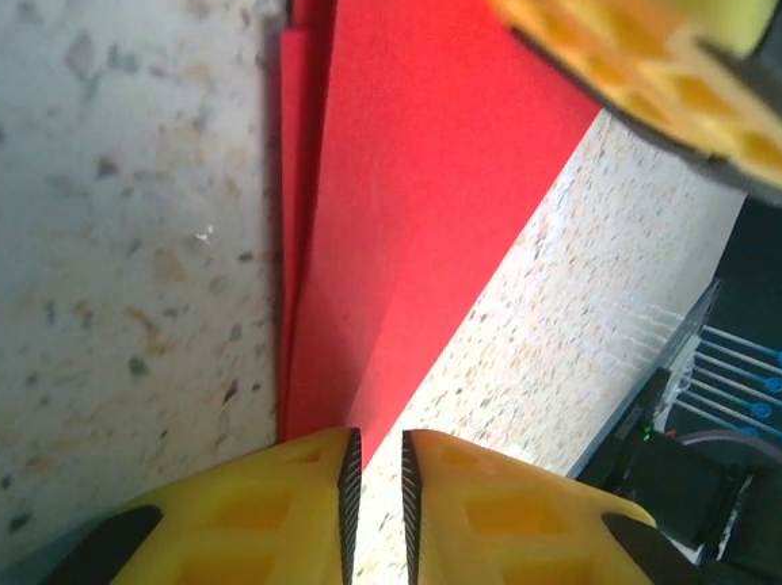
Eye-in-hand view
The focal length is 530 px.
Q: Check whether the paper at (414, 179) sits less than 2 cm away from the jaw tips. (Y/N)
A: N
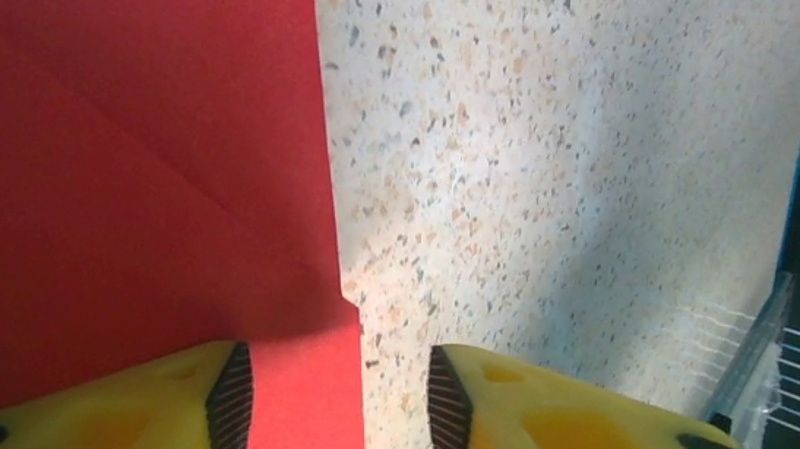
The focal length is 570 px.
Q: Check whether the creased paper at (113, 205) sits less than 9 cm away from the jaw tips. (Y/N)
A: Y
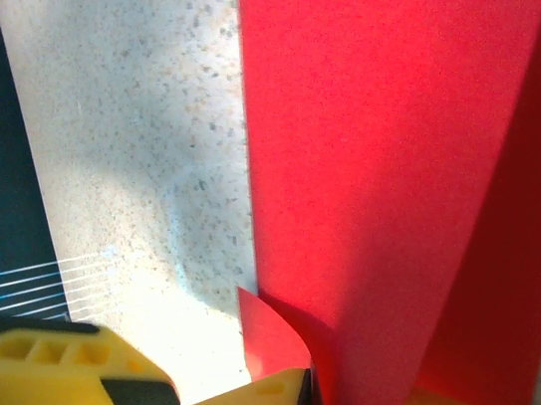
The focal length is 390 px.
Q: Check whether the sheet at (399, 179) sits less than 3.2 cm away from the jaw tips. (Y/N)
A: N
